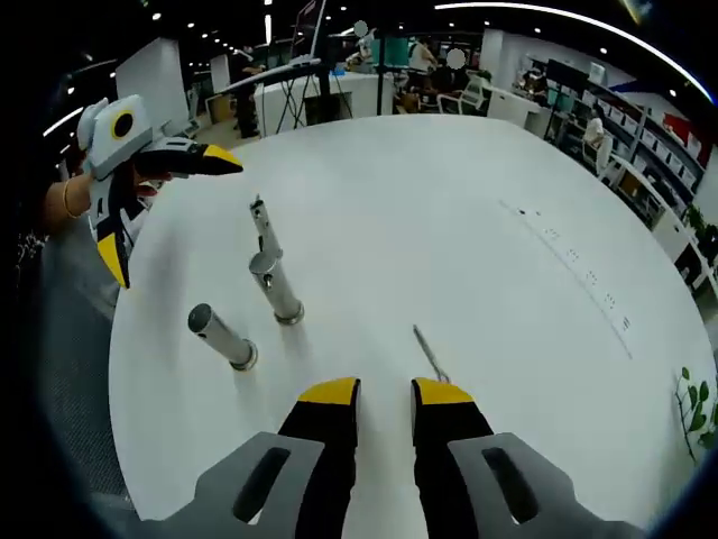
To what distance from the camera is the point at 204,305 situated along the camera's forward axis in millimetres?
112

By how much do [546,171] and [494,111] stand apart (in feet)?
10.231

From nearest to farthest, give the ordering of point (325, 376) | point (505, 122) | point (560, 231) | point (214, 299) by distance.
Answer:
point (325, 376)
point (214, 299)
point (560, 231)
point (505, 122)

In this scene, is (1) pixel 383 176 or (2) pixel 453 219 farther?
(1) pixel 383 176

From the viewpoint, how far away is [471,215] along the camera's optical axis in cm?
27.1

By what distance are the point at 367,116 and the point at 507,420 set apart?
2094mm

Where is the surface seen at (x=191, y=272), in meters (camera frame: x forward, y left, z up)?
(0.208, 0.207, 0.002)

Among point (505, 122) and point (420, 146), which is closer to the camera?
point (420, 146)

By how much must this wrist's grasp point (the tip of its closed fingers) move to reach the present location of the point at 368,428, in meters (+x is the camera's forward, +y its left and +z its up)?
(0.007, 0.008, -0.040)

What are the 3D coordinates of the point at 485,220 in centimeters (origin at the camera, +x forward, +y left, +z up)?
(26.6, -13.7, 6.6)

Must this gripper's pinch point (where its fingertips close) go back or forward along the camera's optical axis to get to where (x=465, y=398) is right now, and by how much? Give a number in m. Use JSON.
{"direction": "back", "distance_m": 0.043}

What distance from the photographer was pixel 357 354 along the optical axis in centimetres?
16.6

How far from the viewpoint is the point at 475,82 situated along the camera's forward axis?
7.788ft

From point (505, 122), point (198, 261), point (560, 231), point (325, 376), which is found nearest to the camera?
point (325, 376)

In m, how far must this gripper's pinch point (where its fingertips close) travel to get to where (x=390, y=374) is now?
0.033

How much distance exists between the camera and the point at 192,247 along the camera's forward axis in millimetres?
232

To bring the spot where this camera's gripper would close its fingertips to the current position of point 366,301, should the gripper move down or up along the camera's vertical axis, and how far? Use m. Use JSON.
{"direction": "up", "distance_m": 0.039}

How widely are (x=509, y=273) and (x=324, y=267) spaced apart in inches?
7.25

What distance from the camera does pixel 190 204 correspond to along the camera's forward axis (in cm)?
29.4

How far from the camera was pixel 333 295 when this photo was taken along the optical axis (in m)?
0.197

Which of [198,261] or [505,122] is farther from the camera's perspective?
[505,122]

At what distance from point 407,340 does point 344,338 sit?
4.7 cm

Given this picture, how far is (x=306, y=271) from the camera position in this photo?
8.34 inches

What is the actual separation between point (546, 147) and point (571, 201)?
1.327 ft

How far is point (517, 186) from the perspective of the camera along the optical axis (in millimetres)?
333

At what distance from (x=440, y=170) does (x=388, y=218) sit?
158 millimetres

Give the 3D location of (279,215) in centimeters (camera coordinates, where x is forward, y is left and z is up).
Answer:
(26.5, 11.4, 7.1)
